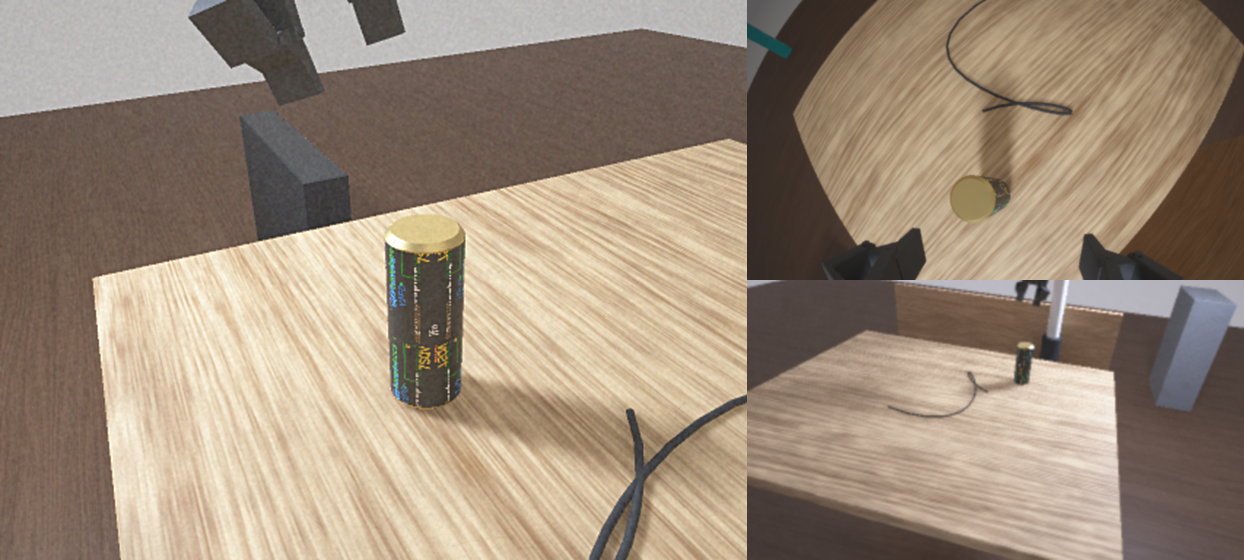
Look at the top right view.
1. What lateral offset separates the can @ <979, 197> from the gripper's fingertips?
About 3.3 cm to the left, I think.
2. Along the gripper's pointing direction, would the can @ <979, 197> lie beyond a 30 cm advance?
No
